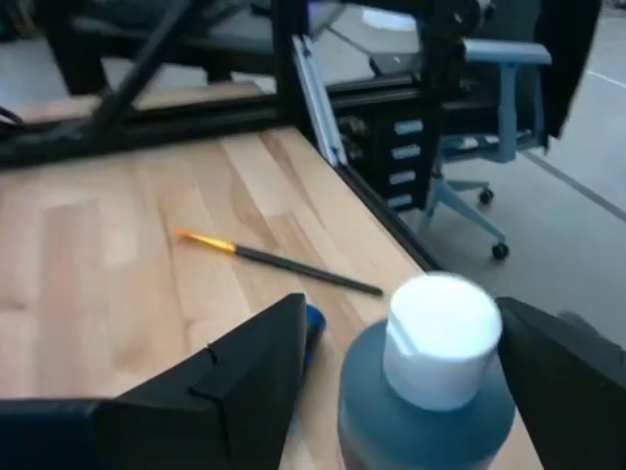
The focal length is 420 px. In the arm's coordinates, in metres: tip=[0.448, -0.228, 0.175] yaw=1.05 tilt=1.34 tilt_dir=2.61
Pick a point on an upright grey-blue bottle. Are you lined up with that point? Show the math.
Upright grey-blue bottle: at (427, 384)
Spot straight below the gripper: (401, 312)
Error right in the image ≈ 0.005 m
Error up in the image ≈ -0.018 m
Image right, in the arm's axes = (cos(yaw), sin(yaw)) = (cos(1.05), sin(1.05)) = (0.498, 0.867)
Image up, in the arm's axes = (-sin(yaw), cos(yaw)) = (-0.867, 0.498)
Move = error right × image right + error up × image up = 0.005 × (0.498, 0.867) + (-0.018) × (-0.867, 0.498) = (0.018, -0.005) m
Goal = tip + move = (0.448, -0.228) + (0.018, -0.005) = (0.466, -0.233) m
Distance to move = √(0.018² + (-0.005)²) = 0.019 m
Lined up (within 0.02 m)? 0.019 < 0.02, so yes
